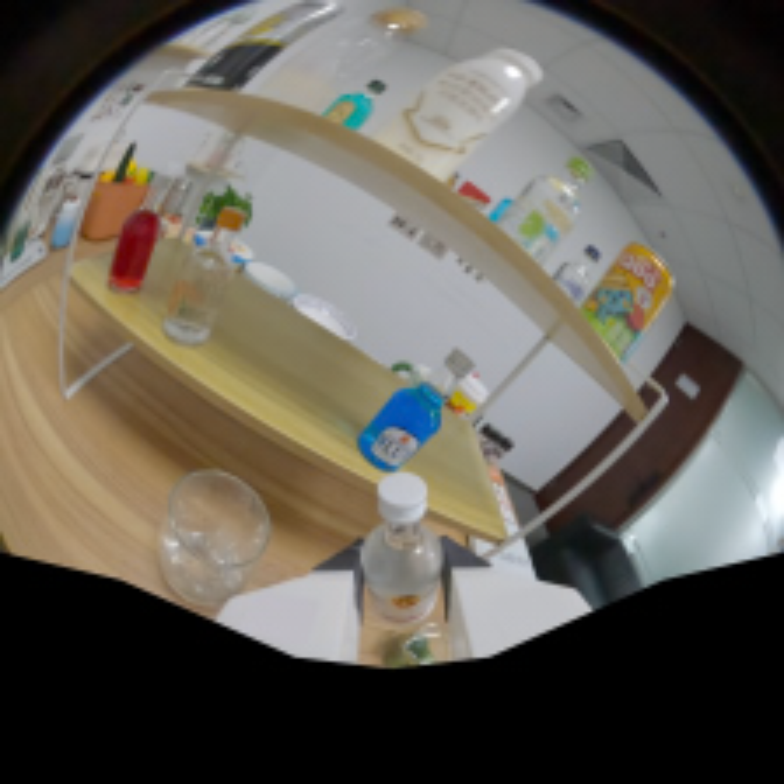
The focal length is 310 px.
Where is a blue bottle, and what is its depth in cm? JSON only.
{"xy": [404, 428], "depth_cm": 20.2}
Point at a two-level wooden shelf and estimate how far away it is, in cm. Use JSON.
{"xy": [264, 351], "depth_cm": 23.6}
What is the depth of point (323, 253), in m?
1.789
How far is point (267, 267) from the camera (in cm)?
57.1
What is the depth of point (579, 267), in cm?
24.4
